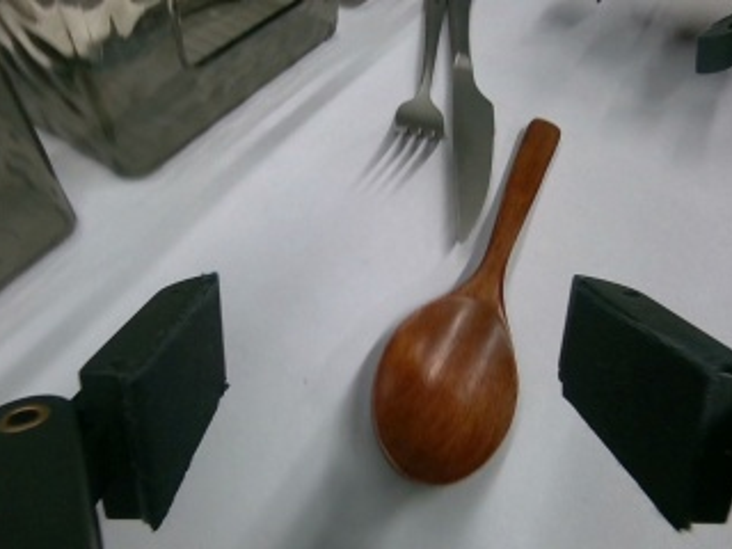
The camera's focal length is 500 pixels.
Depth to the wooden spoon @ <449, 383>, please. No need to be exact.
6 in
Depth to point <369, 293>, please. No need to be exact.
7 in
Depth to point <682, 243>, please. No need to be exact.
8 in
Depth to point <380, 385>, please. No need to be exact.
6 in
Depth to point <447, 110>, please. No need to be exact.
9 in
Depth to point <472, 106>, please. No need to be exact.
10 in
